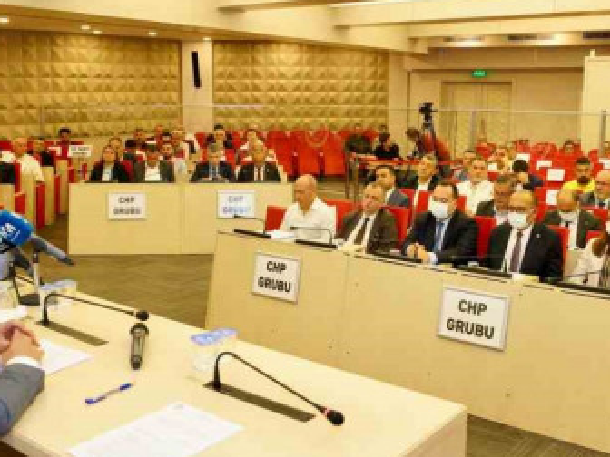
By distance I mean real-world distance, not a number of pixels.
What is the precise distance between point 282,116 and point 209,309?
1146cm

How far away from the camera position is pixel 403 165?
37.6 feet

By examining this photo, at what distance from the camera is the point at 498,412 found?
4.11 metres

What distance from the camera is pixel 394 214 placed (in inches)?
227

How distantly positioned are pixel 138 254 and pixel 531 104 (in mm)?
12278

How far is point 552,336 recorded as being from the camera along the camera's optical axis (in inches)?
152

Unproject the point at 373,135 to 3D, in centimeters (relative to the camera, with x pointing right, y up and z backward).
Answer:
(166, 226, -1700)

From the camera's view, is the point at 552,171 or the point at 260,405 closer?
the point at 260,405

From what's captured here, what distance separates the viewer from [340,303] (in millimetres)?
4717

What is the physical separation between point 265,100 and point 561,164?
7.65m

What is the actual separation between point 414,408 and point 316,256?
106 inches

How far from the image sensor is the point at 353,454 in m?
1.91

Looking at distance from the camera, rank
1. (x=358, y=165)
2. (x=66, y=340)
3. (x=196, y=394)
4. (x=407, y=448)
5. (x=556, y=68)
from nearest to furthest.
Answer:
(x=407, y=448) < (x=196, y=394) < (x=66, y=340) < (x=358, y=165) < (x=556, y=68)

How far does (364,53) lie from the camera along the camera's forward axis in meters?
17.6

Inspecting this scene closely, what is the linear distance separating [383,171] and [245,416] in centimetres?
430

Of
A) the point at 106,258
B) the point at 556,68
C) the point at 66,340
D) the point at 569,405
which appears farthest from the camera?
the point at 556,68

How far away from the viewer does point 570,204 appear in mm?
5599

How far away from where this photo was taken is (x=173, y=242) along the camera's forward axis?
8.50 meters

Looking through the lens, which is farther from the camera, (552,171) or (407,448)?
(552,171)

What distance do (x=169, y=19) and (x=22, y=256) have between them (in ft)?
26.0

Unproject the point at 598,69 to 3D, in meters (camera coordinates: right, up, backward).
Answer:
(5.72, 3.10, -13.59)

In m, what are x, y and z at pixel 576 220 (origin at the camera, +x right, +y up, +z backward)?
(2.18, 0.07, -5.63)

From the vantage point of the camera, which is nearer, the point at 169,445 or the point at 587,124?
the point at 169,445
